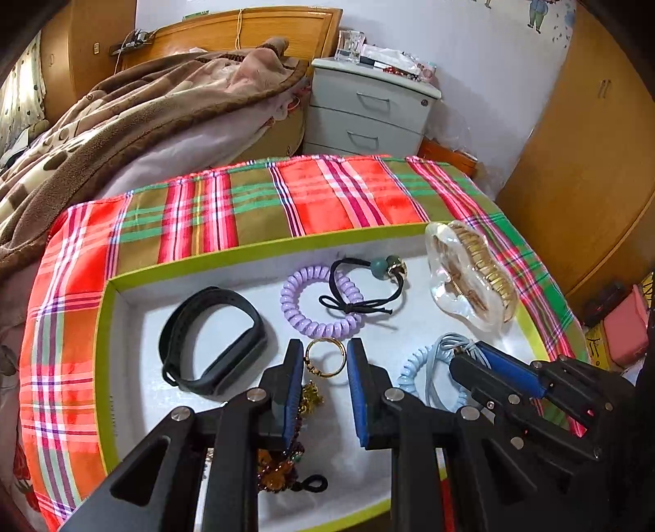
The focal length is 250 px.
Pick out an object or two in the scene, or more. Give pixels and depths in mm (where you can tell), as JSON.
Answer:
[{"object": "gold ring", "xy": [326, 358]}, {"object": "black wristband", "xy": [213, 348], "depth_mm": 133}, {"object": "brown blanket", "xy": [123, 123]}, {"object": "purple coil hair tie", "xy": [317, 301]}, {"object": "beaded gold-and-brown ornament", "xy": [287, 463], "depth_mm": 86}, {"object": "wooden wardrobe", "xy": [586, 164]}]

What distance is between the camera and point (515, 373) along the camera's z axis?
10.6 cm

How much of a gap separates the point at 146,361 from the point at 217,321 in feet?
0.177

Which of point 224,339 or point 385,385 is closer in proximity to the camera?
point 385,385

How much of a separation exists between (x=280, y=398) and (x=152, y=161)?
0.411 m

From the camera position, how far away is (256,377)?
12.8cm

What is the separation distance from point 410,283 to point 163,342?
0.556 ft

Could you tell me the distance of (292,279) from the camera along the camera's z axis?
0.525ft

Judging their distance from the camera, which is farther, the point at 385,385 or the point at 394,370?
the point at 394,370

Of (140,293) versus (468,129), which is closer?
(140,293)

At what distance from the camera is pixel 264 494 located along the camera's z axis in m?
0.091

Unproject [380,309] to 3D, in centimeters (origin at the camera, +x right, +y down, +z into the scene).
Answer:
(3.5, 1.7, 15.3)

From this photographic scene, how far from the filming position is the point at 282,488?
7.9cm

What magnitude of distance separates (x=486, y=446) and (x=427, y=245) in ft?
0.502

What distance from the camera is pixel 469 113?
2.784ft

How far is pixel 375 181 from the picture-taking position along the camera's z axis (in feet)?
0.833

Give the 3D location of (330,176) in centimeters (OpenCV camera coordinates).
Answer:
(0.6, -10.6, 24.0)

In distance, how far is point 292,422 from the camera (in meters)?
0.072
